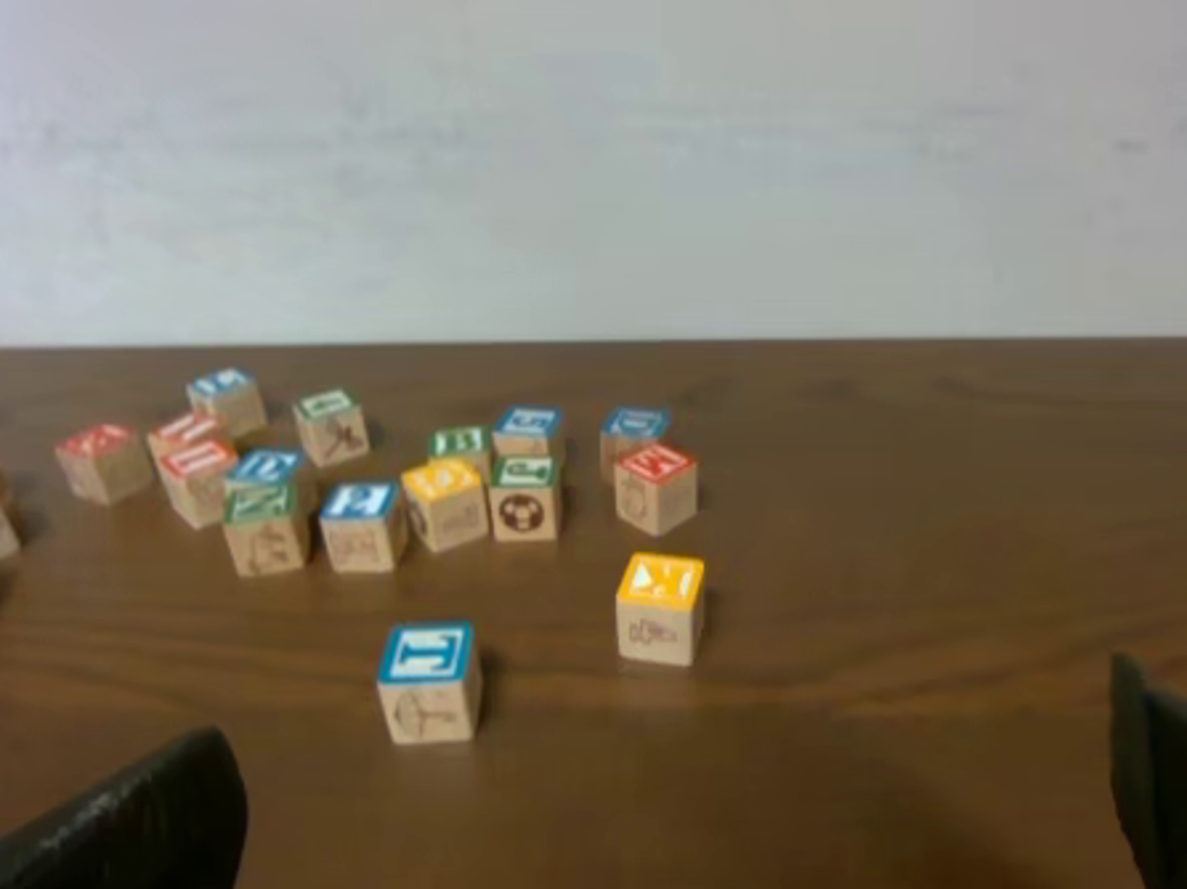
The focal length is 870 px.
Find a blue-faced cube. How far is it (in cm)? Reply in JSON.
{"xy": [362, 518], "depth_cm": 37.9}
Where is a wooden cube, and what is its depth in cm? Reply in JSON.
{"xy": [657, 601], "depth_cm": 32.9}
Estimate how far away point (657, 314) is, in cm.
59.9
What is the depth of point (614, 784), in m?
0.294
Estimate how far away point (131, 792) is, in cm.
7.8
